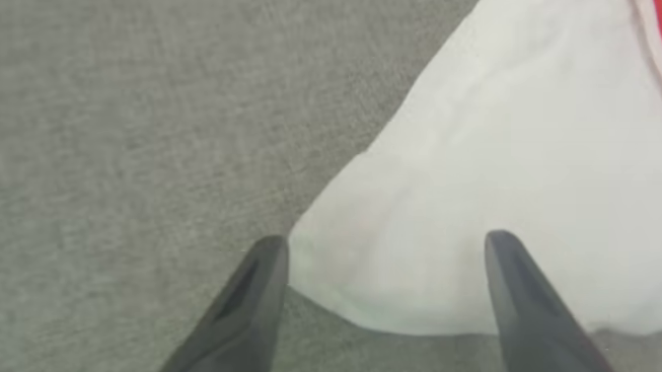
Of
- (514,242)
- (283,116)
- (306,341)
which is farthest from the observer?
(283,116)

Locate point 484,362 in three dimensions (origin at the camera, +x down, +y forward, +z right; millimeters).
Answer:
(45, 121, 39)

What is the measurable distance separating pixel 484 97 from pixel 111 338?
11.6 cm

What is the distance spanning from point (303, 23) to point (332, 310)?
8.6 centimetres

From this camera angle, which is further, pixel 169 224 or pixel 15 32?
pixel 15 32

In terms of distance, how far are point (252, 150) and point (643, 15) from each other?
0.412 ft

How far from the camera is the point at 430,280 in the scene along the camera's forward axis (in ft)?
0.403

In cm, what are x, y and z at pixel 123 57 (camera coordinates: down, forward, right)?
(-3.6, 15.1, -5.8)

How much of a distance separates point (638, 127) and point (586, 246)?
0.136 ft

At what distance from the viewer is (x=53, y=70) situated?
0.150 metres

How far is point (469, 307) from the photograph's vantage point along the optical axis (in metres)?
0.122

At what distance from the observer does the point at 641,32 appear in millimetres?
144

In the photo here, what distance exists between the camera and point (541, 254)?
0.122 meters

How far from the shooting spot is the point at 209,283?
5.03 inches

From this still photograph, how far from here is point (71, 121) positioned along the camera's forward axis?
144 mm

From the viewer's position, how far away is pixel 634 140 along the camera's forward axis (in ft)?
0.430

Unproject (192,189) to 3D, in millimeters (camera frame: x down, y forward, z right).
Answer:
(1, 136, -36)

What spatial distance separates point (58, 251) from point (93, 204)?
0.014m

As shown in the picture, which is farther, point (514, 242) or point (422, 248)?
point (422, 248)

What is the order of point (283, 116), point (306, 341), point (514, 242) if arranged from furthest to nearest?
point (283, 116) → point (306, 341) → point (514, 242)

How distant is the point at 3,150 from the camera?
0.142 m

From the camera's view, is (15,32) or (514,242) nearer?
(514,242)

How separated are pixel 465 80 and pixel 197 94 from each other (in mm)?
77
